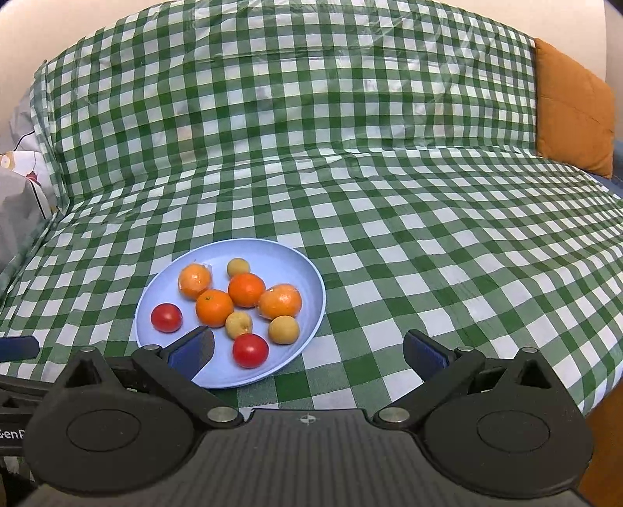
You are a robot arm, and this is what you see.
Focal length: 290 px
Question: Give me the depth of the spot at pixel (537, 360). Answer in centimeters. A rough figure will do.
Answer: roughly 7 cm

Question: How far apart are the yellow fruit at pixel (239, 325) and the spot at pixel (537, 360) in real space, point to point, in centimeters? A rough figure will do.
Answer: roughly 24 cm

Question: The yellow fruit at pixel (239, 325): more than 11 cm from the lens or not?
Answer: yes

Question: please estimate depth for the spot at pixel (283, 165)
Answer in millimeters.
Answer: roughly 569 mm

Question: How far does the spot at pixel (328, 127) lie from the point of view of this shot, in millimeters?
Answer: roughly 626 mm

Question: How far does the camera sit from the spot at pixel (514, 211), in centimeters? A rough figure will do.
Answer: roughly 45 cm

